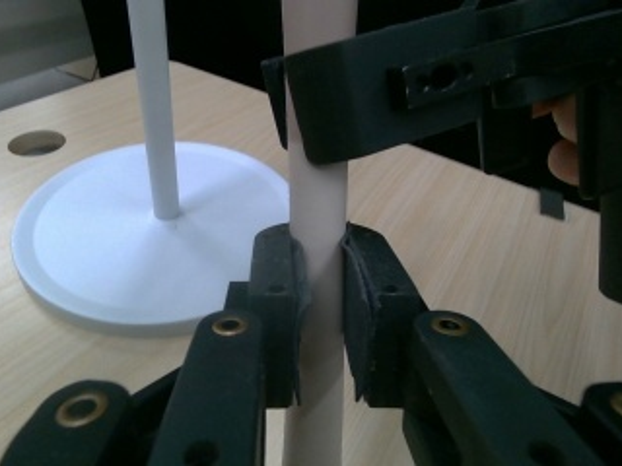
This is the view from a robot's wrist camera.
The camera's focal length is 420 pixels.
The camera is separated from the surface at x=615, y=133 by 12.3 centimetres.
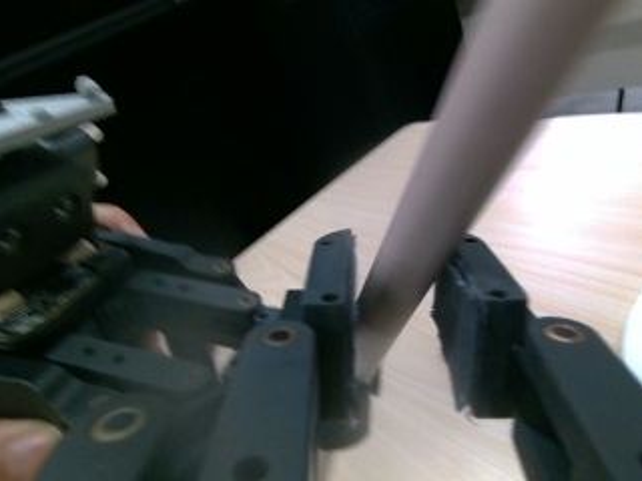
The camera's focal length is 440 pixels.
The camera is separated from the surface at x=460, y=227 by 8.0 centimetres.
